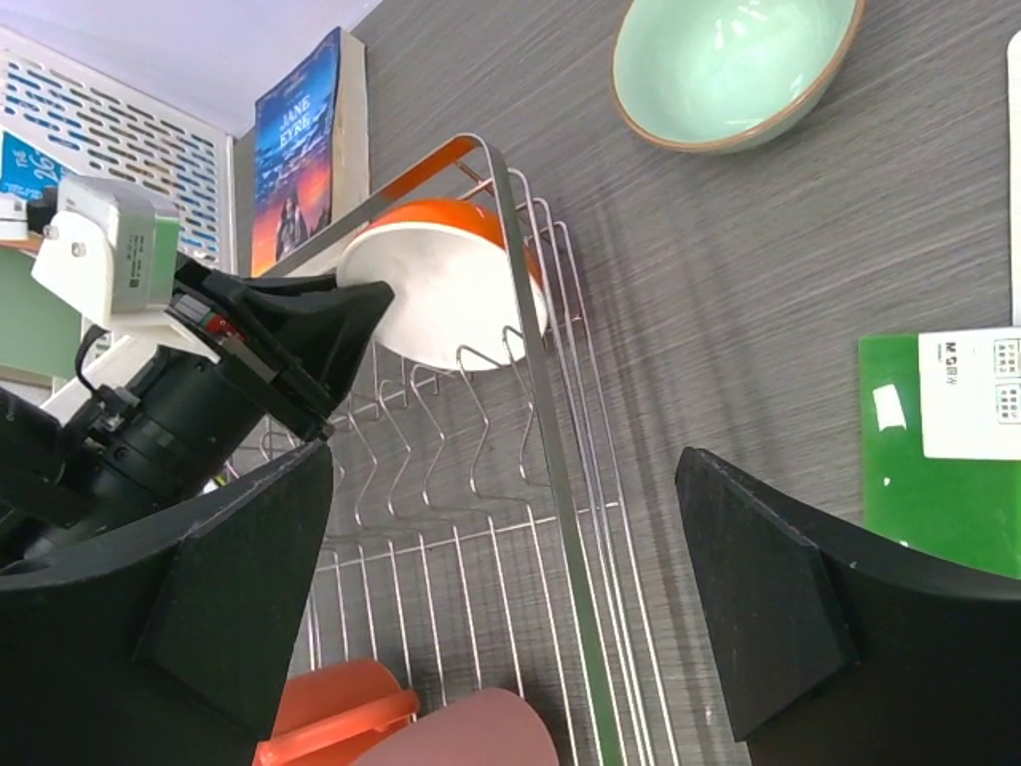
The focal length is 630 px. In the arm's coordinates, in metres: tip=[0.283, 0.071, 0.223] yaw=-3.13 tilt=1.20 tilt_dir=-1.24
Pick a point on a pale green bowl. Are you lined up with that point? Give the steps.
Pale green bowl: pixel (713, 75)
Spot straight below the gripper: (770, 490)
Offset right in the image ≈ -0.002 m
Offset up in the image ≈ 0.216 m
Image right, in the arm's axes = (cos(yaw), sin(yaw)) = (cos(-3.13), sin(-3.13)) = (-1.000, -0.012)
Image up, in the arm's axes = (-sin(yaw), cos(yaw)) = (0.012, -1.000)
Move = offset right × image right + offset up × image up = -0.002 × (-1.000, -0.012) + 0.216 × (0.012, -1.000) = (0.005, -0.216) m
New position = tip + move = (0.283, 0.071) + (0.005, -0.216) = (0.288, -0.145) m
Distance to move = √(0.005² + (-0.216)²) = 0.216 m
Lined up (within 0.02 m)? 0.216 ≥ 0.02, so no
